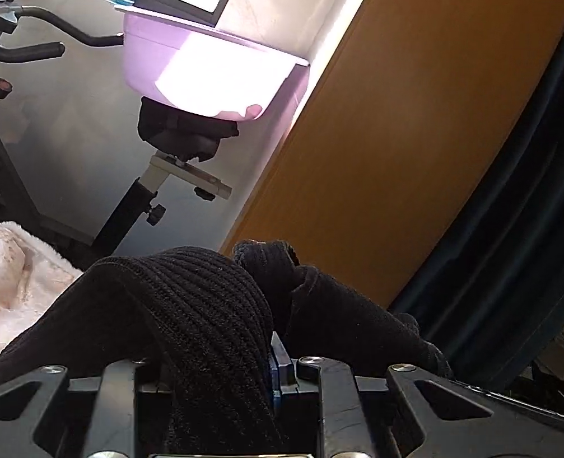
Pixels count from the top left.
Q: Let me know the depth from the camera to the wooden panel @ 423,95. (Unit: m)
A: 0.578m
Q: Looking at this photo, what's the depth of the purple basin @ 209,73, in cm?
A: 74.4cm
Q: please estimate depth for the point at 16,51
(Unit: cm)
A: 59.9cm
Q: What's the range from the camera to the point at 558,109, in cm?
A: 54.3cm
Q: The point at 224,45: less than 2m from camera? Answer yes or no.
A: yes
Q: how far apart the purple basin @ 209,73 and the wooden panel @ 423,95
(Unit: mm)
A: 396mm
